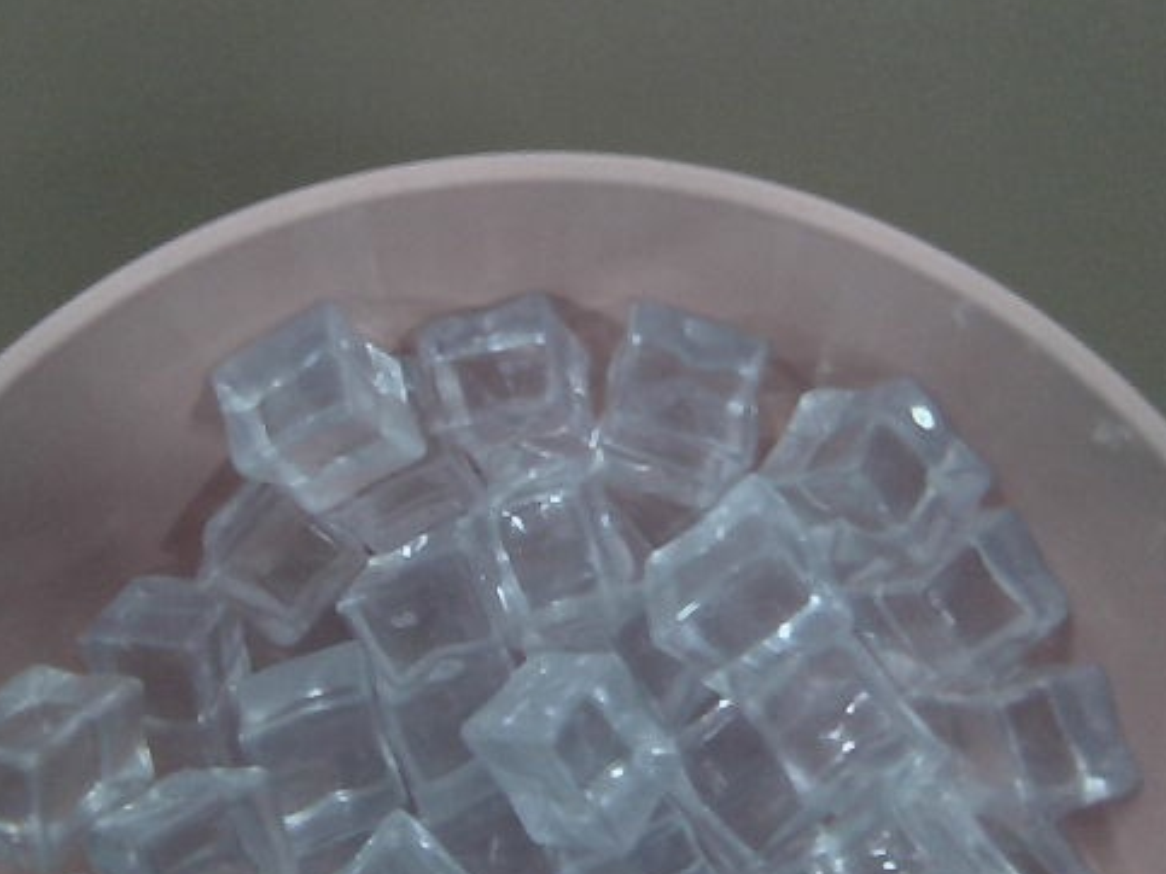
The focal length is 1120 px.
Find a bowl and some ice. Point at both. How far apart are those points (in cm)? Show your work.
Bowl: at (61, 479), depth ≈ 15.6 cm
Ice: at (47, 754), depth ≈ 16.3 cm
Offset across the image ≈ 4.1 cm
Depth offset = 16.3 − 15.6 = 0.7 cm
Straight-line distance = √(offset across the image² + depth offset²) = √(4.1² + 0.7²) = 4.2 cm
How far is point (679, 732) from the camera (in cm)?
17.5
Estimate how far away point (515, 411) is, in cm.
17.8
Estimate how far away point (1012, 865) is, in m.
0.167
